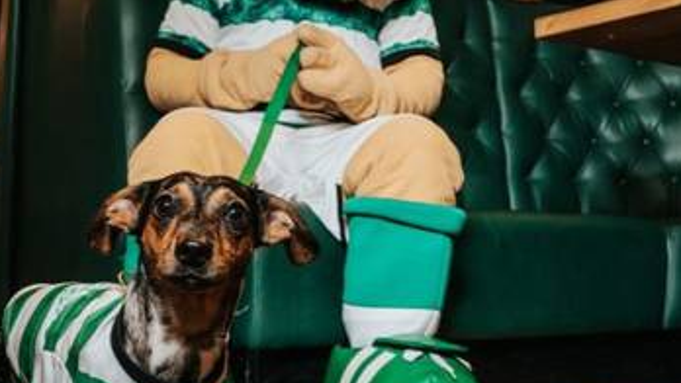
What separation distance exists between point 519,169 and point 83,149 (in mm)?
1259

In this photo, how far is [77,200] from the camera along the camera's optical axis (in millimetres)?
2154

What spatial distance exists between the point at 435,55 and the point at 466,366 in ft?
2.14

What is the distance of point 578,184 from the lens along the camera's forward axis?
296cm

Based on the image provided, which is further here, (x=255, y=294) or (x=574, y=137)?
(x=574, y=137)

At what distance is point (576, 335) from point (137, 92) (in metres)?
1.18

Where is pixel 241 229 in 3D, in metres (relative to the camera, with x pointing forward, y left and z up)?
(0.95, 0.10, -0.04)

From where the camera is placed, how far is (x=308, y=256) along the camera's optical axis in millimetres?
1001

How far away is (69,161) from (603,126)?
1.62 meters

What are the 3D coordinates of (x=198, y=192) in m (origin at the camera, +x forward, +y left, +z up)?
(0.93, 0.13, 0.00)

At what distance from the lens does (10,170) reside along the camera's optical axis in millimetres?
2511

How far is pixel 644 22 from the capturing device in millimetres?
1789

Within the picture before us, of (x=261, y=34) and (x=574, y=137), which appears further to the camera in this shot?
(x=574, y=137)

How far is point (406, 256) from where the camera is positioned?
1.69 meters

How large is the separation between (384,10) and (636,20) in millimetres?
519

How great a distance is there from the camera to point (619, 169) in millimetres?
3021

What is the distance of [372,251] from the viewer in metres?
1.70

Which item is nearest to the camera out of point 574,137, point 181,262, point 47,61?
point 181,262

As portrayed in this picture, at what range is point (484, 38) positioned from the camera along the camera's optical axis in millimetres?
2816

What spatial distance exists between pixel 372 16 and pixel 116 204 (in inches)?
45.1

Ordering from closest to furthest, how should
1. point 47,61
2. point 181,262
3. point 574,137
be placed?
point 181,262 → point 47,61 → point 574,137

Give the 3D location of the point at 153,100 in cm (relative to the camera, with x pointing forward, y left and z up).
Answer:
(189, 36, 18)

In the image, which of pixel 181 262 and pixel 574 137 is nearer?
pixel 181 262
